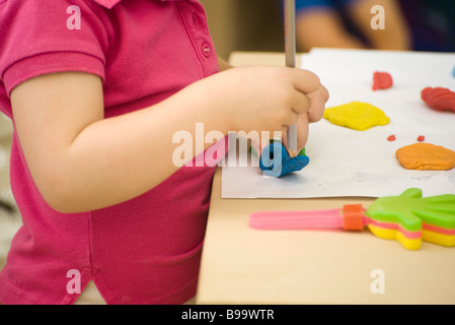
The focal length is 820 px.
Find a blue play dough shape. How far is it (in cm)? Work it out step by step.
Location: (281, 160)
Endpoints: (260, 158), (307, 164)
Apparent size = sqrt((307 - 260)^2 + (164 - 158)^2) = 47 px
Actual size ≈ 3.7 cm
Distance from the camera = focal length * actual size / apparent size = 820 * 3.7 / 47 = 64.6 cm
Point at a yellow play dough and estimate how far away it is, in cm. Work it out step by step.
Location: (357, 116)
Endpoints: (324, 114), (389, 119)
Apparent size = sqrt((389 - 324)^2 + (119 - 114)^2) = 65 px
Actual size ≈ 5.9 cm
Distance from the camera = focal length * actual size / apparent size = 820 * 5.9 / 65 = 74.4 cm
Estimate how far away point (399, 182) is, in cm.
62.5
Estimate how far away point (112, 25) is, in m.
0.60
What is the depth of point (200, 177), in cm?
67.8
